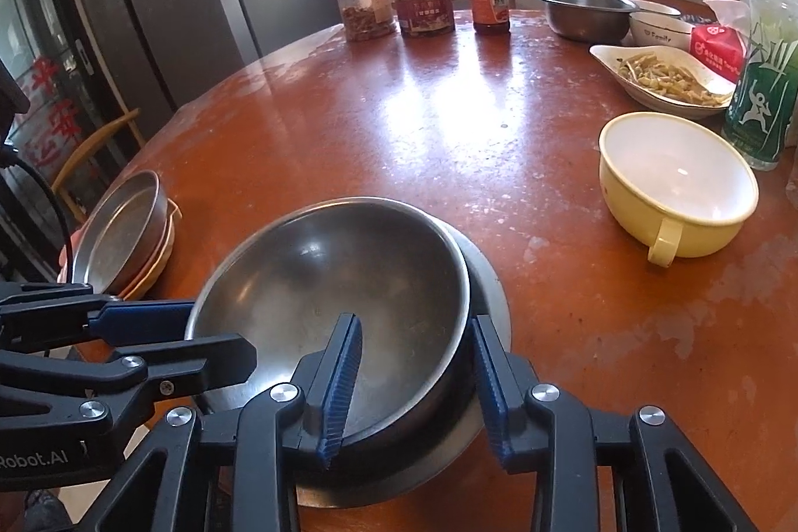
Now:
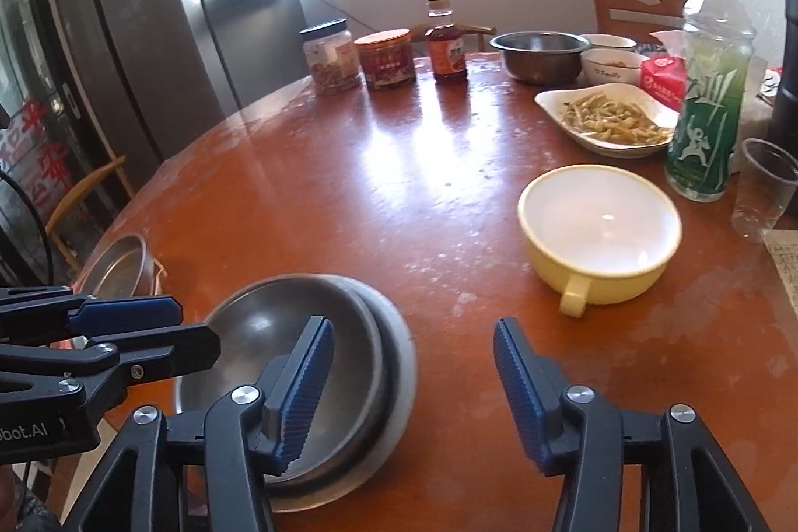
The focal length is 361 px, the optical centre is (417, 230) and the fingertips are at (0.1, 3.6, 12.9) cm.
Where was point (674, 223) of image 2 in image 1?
[750, 181]
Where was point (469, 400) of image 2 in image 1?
[551, 359]
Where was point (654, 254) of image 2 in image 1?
[731, 210]
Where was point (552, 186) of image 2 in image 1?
[626, 130]
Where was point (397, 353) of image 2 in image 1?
[482, 294]
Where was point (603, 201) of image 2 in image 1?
[677, 153]
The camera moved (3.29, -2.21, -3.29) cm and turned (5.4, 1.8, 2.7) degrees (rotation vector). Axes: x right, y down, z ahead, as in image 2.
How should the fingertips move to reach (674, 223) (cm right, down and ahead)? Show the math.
Match in image 1: (750, 181)
Lens distortion: too large to triangulate
Depth by eye ≈ 19.2 cm
Right of the camera ≈ 16.8 cm
Down from the camera ≈ -0.5 cm
Offset = (right, down, depth) − fingertips = (16.8, -0.5, 19.2) − (0.1, 3.6, 12.9) = (16.7, -4.1, 6.3) cm
Between the fingers? no
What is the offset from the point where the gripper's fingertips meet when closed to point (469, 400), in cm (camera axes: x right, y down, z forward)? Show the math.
Match in image 1: (551, 359)
Lens distortion: too large to triangulate
Depth by eye ≈ 18.7 cm
Right of the camera ≈ 3.0 cm
Down from the camera ≈ 9.6 cm
Offset = (right, down, depth) − fingertips = (3.0, 9.6, 18.7) − (0.1, 3.6, 12.9) = (2.9, 6.0, 5.8) cm
Between the fingers? no
